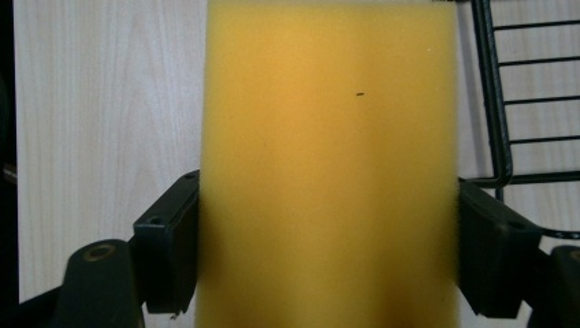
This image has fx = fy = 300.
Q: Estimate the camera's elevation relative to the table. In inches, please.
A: 6
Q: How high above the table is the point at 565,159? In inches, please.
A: 0
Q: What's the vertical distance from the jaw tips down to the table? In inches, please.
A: 2
